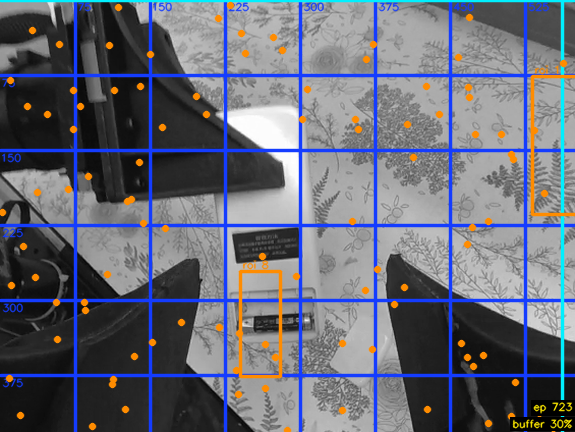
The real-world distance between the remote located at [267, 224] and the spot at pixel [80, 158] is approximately 9.6 cm.
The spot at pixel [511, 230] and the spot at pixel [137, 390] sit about 32.6 cm from each other.
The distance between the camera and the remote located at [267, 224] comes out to 21.5 cm.
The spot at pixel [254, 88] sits 44.9 cm from the camera.
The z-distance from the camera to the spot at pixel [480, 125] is 36.3 cm.
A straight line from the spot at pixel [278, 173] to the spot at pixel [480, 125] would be 24.9 cm long.
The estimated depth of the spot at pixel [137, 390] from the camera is 9.4 cm.
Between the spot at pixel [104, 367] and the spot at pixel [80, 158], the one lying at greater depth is the spot at pixel [80, 158].
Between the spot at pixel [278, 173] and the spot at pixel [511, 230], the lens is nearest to the spot at pixel [278, 173].
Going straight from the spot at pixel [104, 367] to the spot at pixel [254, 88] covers 41.0 cm.
